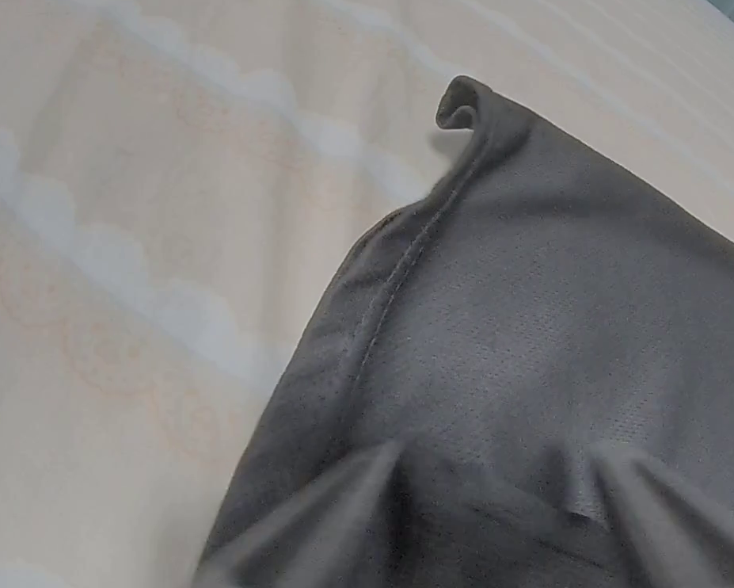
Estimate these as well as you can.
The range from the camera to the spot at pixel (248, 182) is 12.7 centimeters.
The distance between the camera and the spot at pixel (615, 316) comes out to 12.7 centimeters.
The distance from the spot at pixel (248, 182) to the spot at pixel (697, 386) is 17.2 centimeters.
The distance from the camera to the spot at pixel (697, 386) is 11.9 centimeters.
